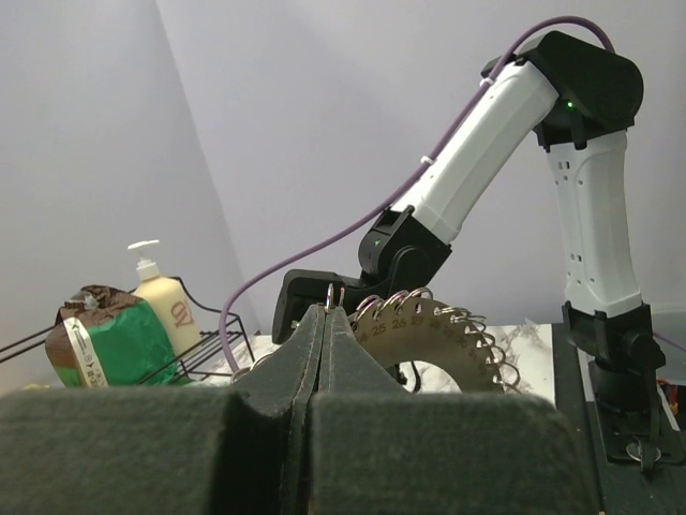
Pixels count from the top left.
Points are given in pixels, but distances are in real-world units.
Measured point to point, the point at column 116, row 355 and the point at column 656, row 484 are 61.5 cm apart.
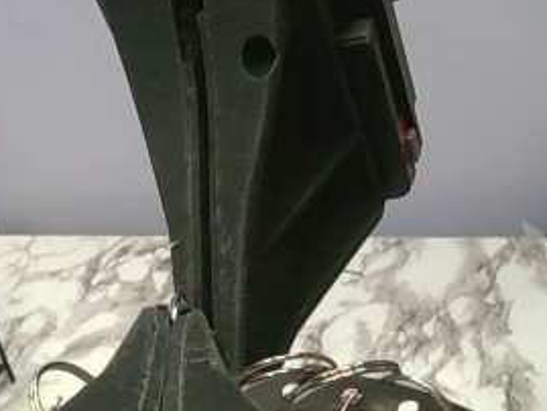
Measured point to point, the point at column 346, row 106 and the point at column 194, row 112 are 4.3 cm apart.
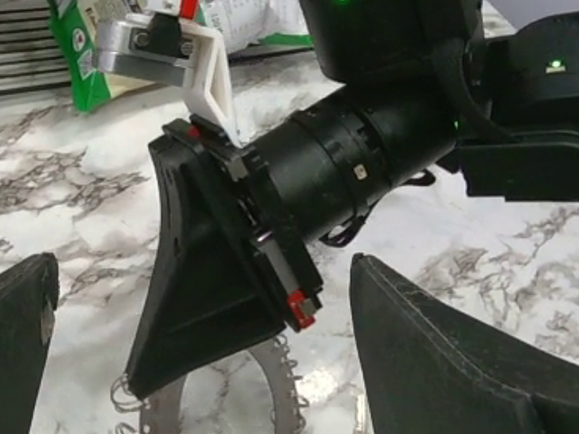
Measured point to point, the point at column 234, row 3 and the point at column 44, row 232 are 24.8 cm apart.
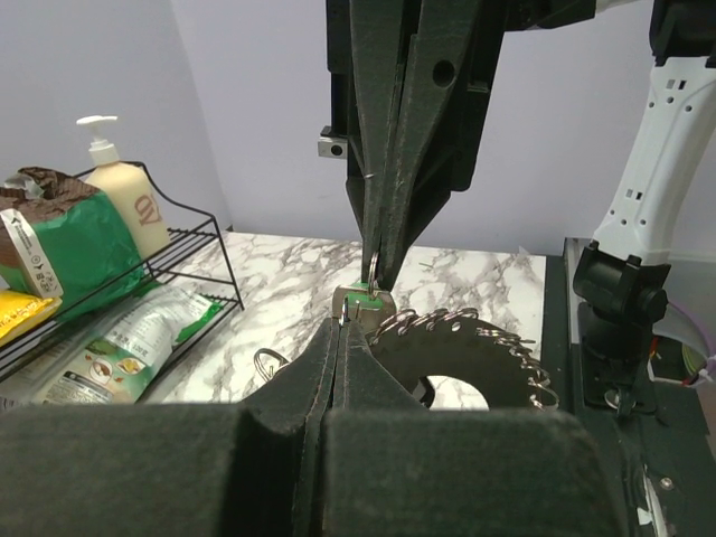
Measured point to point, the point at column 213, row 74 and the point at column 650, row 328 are 87.1 cm apart.
